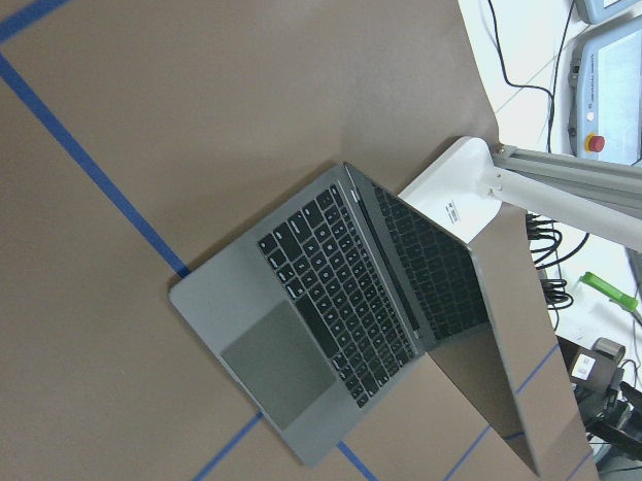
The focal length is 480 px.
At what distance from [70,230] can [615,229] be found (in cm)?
47.3

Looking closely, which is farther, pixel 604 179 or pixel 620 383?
pixel 620 383

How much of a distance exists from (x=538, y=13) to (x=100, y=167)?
2.292 feet

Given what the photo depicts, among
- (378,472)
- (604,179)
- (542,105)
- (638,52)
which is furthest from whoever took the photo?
(638,52)

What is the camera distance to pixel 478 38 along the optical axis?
0.69 m

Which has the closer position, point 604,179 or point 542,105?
point 604,179

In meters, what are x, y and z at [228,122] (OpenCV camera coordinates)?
(-0.080, -0.102, 0.412)

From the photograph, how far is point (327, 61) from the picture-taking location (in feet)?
1.46

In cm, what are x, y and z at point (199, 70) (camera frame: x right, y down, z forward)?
(-9.8, -13.7, 38.7)

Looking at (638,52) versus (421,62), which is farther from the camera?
(638,52)

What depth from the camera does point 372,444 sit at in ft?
2.12

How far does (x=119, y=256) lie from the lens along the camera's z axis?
39.3cm

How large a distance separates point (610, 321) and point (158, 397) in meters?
1.16

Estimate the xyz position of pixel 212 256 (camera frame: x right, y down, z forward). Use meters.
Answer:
(-0.099, 0.015, 0.439)

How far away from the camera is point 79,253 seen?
376mm

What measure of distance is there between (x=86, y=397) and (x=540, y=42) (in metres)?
0.80

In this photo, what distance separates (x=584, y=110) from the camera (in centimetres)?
83.8

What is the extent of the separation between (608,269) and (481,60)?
0.68 metres

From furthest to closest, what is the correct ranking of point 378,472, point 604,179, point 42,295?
point 378,472 > point 604,179 > point 42,295

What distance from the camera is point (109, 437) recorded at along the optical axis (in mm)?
432

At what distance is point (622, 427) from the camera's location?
1.03 metres

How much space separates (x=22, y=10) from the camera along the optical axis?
31.4cm

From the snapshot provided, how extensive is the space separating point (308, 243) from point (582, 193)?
0.30 metres
